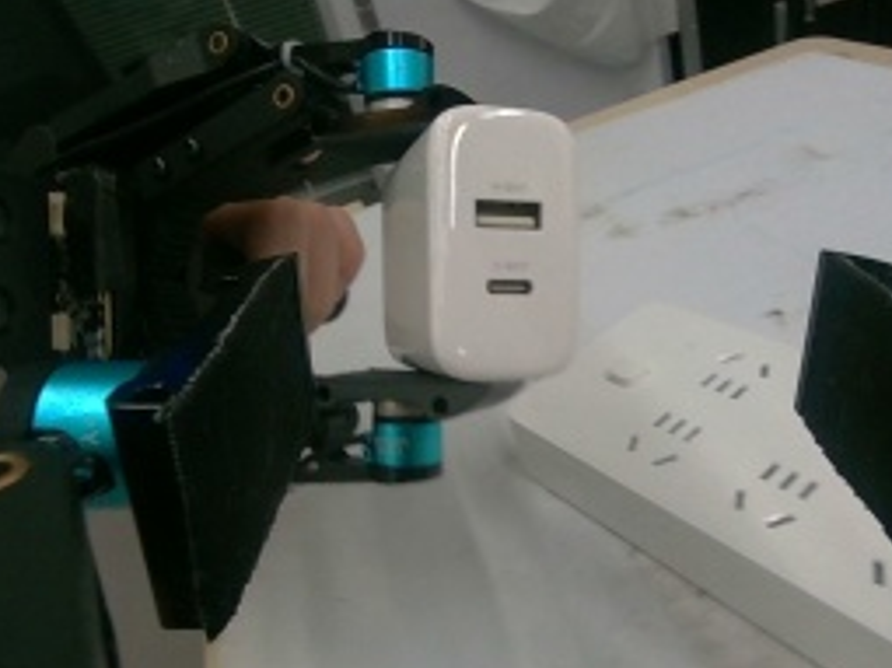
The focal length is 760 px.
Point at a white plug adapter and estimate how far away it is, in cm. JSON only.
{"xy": [477, 197], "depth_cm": 13.1}
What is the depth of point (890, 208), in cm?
39.1
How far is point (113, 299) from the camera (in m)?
0.173
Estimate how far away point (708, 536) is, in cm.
21.5
